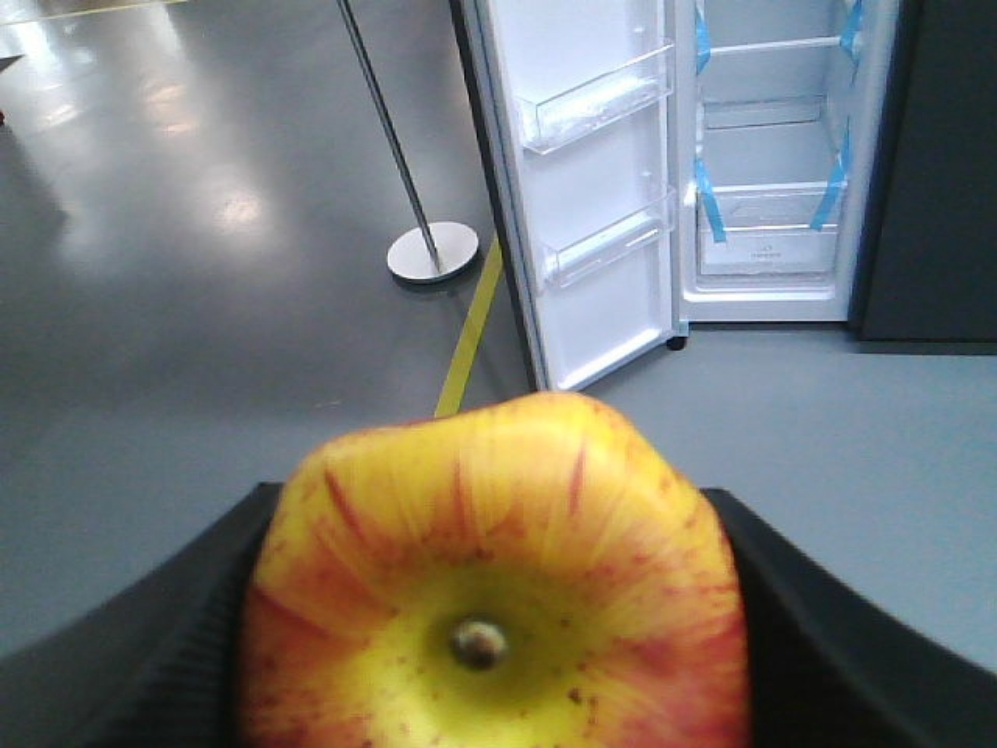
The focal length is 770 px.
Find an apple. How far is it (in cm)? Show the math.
Pixel: (489, 577)
Opposite edges: (254, 570), (734, 570)
Apparent size = 734 − 254 = 480 px
Physical size ≈ 5.8 cm
Depth = focal length × physical size ÷ apparent size = 770 × 5.8 ÷ 480 = 9.3 cm
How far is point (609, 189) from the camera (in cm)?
140.2
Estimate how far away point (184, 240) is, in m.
2.595
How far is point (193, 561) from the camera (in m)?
0.093
